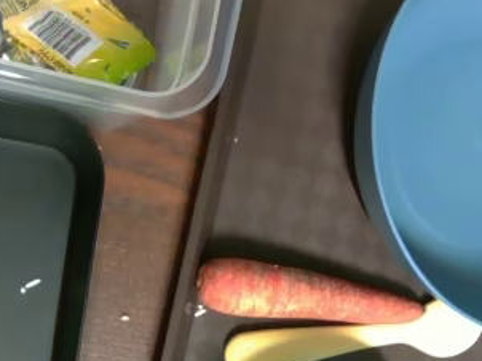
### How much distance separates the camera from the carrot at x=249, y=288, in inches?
about 9.4 in

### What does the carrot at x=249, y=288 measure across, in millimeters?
about 22 mm

